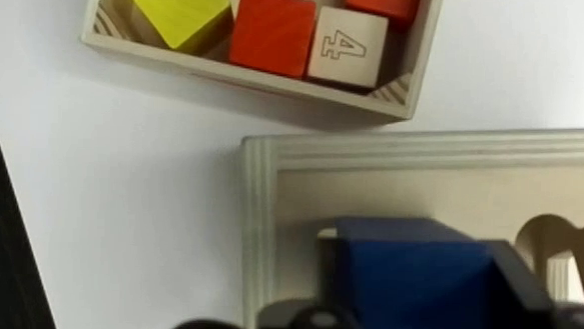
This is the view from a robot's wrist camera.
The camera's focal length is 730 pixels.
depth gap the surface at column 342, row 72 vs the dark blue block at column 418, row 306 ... 15.6 cm
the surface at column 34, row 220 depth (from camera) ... 34.2 cm
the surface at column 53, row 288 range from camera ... 34.3 cm
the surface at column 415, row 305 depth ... 15.6 cm
